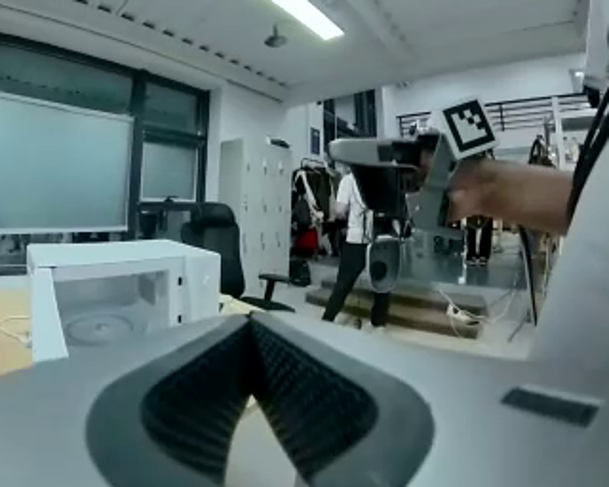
| distance to pixel (413, 14) minus distance to pixel (42, 21) | 0.82 m |
| pixel (166, 14) → pixel (18, 27) length | 1.40 m |
| nearest to cam (pixel (216, 193)|pixel (294, 90)) | pixel (216, 193) |
